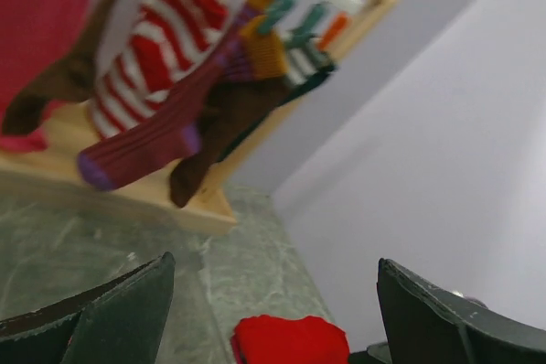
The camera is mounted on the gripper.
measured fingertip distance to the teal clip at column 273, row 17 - 35.3 cm.
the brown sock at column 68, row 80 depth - 42.5 cm.
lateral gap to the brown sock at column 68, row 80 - 26.4 cm to the left.
